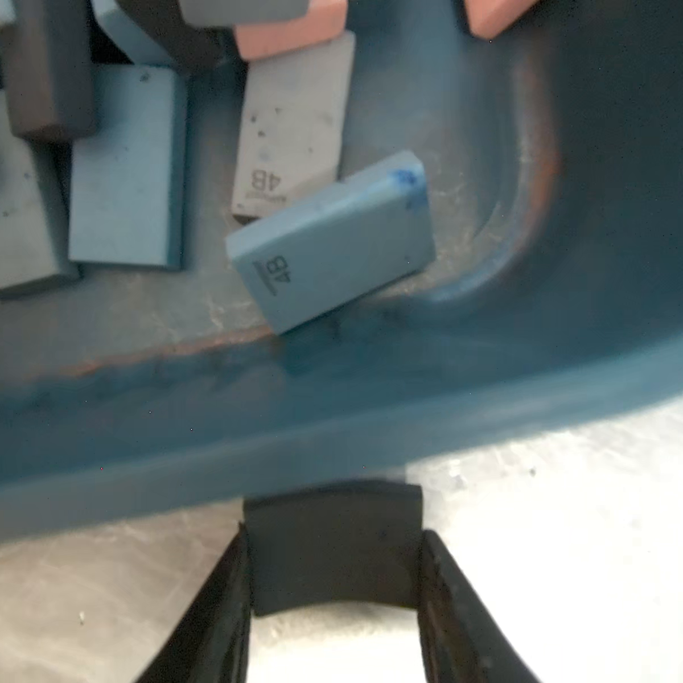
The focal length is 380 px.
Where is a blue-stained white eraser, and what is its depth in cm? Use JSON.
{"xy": [352, 238], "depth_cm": 8.3}
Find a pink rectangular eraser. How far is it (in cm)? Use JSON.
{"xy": [260, 38], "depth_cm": 8.3}
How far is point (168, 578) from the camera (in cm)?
10.5
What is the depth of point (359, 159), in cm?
10.0
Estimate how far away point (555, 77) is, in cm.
9.3
